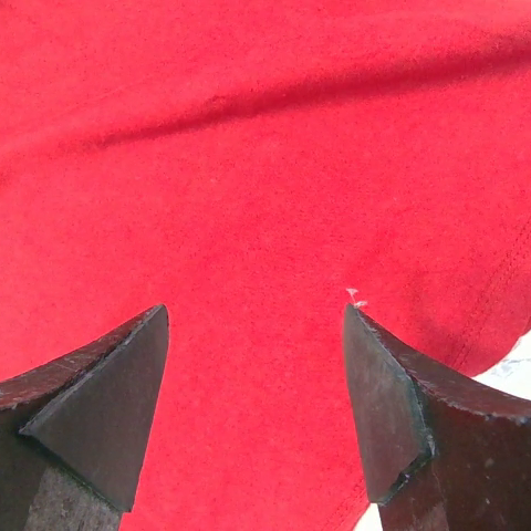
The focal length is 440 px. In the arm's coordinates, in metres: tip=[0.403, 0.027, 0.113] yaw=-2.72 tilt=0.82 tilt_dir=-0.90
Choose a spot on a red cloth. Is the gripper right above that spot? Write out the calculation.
Red cloth: pixel (233, 163)
Going straight down, the gripper lands at: (305, 281)
Error right in the picture ≈ -0.041 m
Error up in the picture ≈ 0.065 m
Picture right, in the arm's axes = (cos(yaw), sin(yaw)) = (cos(-2.72), sin(-2.72)) = (-0.912, -0.409)
Picture up, in the arm's axes = (-sin(yaw), cos(yaw)) = (0.409, -0.912)
Move = error right × picture right + error up × picture up = -0.041 × (-0.912, -0.409) + 0.065 × (0.409, -0.912) = (0.064, -0.043) m
Goal = tip + move = (0.403, 0.027) + (0.064, -0.043) = (0.467, -0.016) m
Length of the move = √(0.064² + (-0.043)²) = 0.077 m
Lined up (within 0.02 m)? 0.077 ≥ 0.02, so no
